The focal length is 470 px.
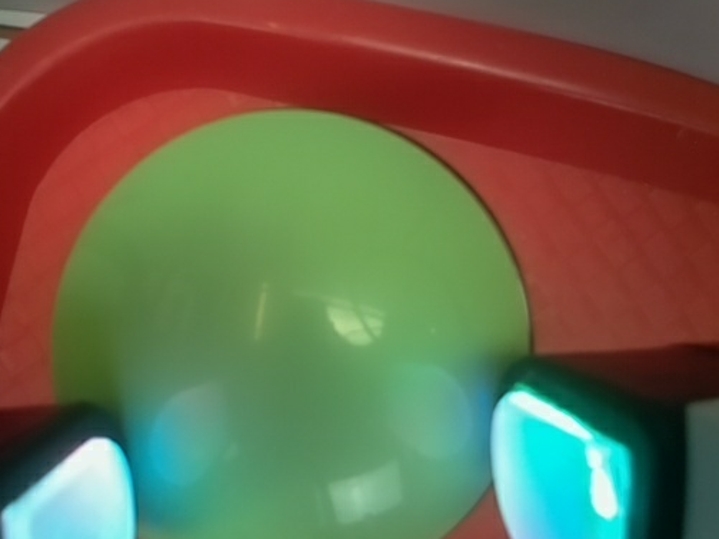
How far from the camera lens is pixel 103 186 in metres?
0.098

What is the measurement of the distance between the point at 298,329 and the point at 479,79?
63 millimetres

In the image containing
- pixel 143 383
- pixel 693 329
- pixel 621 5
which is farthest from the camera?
pixel 693 329

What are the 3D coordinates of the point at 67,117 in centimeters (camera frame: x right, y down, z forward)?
(-6.2, -3.3, 9.3)

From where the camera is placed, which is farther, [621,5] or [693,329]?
[693,329]

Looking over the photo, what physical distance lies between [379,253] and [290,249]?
0.012 meters

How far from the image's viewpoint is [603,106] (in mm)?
94

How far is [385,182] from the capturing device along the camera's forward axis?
0.222 feet

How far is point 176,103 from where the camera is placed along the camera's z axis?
0.101m

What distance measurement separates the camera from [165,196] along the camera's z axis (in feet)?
0.214

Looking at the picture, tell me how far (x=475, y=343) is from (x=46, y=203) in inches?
3.66

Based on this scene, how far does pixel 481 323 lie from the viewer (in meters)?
0.066

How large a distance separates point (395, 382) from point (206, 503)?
0.031 metres

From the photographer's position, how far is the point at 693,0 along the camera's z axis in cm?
8.0

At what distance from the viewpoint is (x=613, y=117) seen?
9.5 cm

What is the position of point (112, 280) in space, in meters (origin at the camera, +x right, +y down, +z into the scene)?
(-0.035, 0.002, 0.064)

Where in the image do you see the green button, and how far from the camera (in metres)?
(289, 342), 0.064 metres

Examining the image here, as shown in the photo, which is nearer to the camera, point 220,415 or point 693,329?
point 220,415
